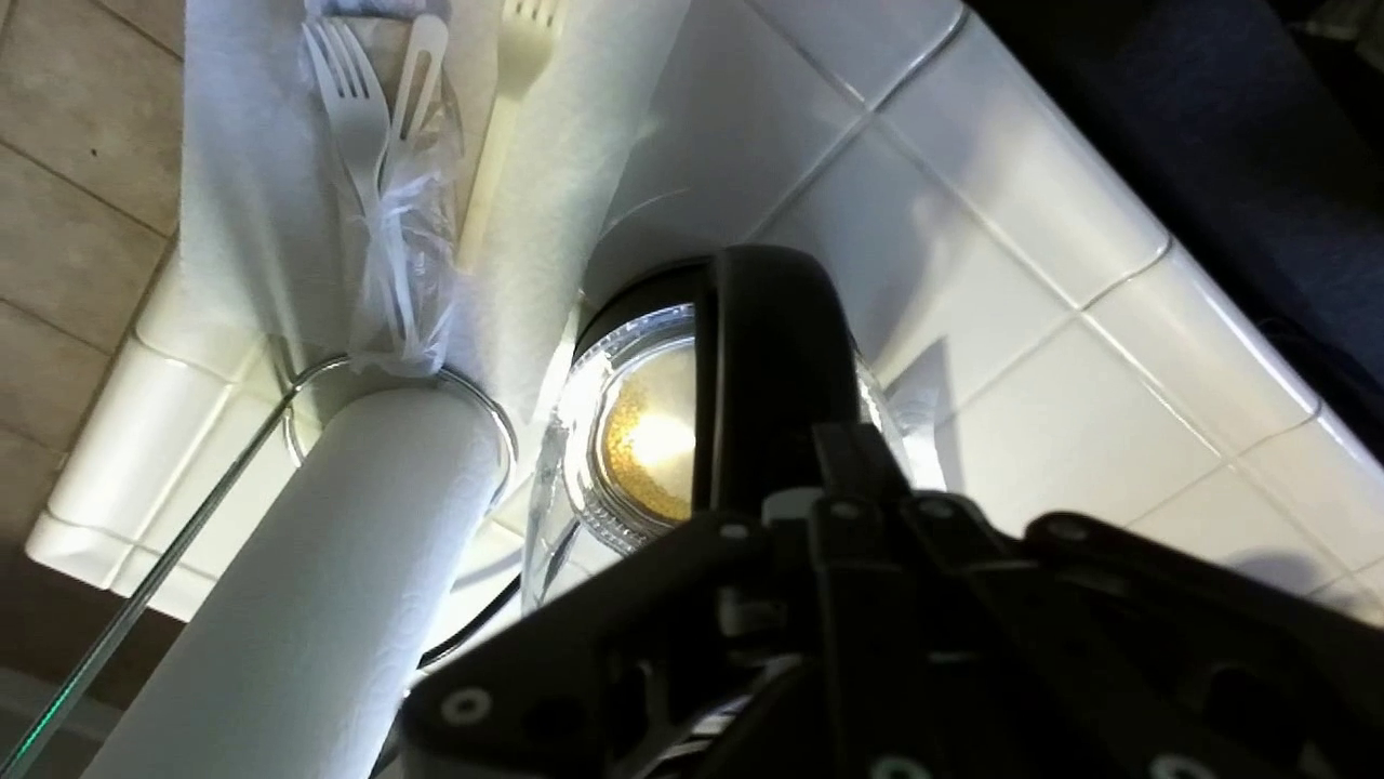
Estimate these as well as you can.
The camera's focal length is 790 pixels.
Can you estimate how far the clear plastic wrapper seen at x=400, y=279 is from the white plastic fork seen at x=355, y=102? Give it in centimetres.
7.9 centimeters
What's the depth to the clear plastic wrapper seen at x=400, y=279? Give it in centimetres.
36.5 centimeters
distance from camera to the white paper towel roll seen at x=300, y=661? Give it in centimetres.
28.3 centimeters
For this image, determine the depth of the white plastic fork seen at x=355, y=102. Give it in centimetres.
32.2 centimeters
